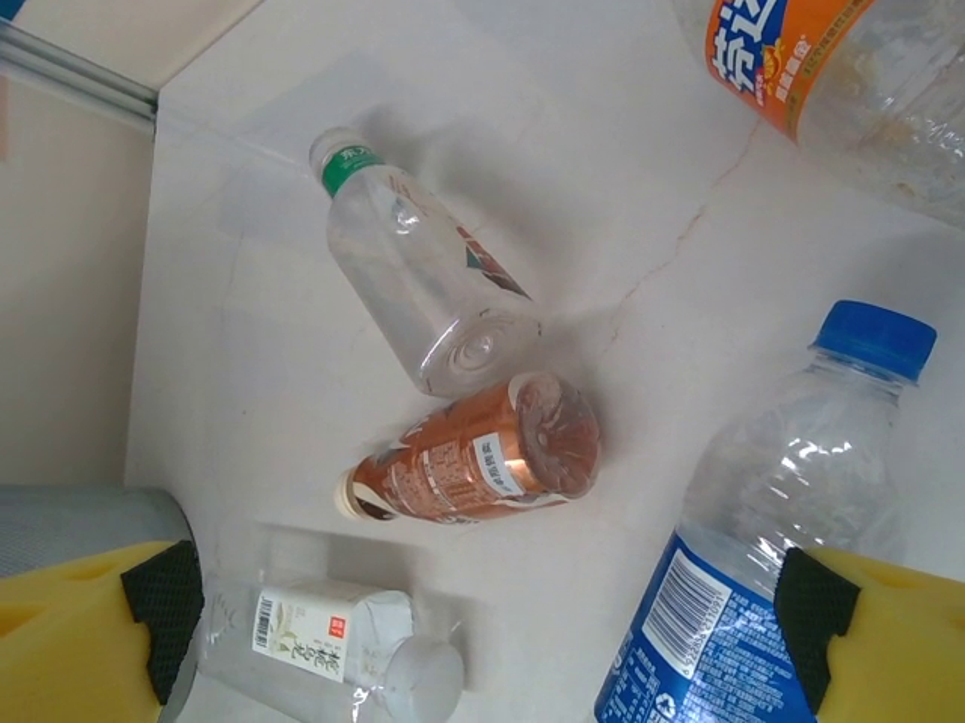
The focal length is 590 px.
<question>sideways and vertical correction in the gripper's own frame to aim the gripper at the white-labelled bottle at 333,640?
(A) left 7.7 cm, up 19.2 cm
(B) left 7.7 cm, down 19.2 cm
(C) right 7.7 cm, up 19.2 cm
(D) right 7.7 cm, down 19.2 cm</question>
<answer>B</answer>
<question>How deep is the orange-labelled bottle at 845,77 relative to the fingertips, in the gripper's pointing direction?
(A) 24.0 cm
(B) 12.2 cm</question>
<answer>B</answer>
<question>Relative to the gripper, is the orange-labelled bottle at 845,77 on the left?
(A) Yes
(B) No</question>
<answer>B</answer>
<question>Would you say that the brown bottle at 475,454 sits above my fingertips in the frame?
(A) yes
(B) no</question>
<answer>A</answer>
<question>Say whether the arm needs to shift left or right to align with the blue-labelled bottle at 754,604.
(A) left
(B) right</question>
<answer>B</answer>
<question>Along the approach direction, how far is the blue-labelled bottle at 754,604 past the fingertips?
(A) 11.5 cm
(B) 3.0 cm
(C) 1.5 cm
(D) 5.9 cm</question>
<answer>D</answer>
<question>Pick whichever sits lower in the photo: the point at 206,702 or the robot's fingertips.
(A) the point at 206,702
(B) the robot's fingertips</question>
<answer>A</answer>
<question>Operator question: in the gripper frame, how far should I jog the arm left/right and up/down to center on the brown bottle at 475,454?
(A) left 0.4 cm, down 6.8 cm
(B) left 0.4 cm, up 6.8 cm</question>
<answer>A</answer>
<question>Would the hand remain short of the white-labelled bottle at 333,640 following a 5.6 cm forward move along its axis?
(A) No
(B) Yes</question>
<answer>B</answer>
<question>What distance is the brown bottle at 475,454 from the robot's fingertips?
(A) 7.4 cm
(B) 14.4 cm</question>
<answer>B</answer>
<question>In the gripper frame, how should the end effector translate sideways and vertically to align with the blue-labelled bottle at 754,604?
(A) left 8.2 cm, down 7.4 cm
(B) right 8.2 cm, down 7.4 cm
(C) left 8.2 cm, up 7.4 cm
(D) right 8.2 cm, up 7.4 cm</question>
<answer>B</answer>
